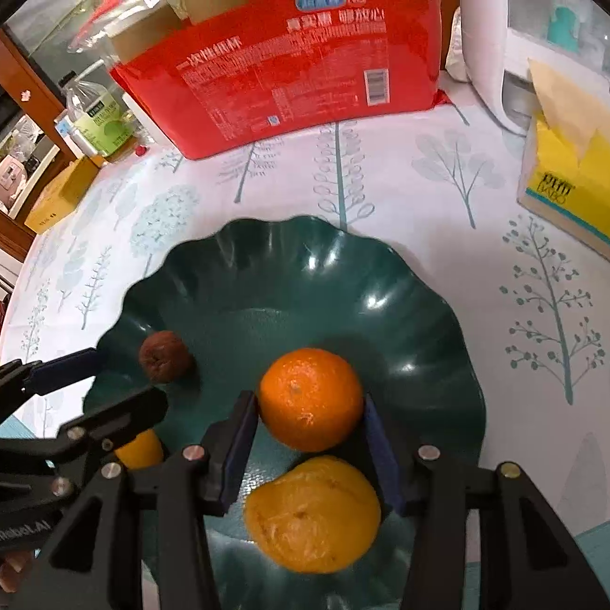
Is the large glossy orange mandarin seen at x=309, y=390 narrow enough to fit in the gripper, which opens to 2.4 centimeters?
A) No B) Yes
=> A
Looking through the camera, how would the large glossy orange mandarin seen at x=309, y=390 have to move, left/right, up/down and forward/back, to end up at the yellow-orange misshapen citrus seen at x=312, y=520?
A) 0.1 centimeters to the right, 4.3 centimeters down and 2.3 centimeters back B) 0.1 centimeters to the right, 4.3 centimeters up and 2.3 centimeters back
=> A
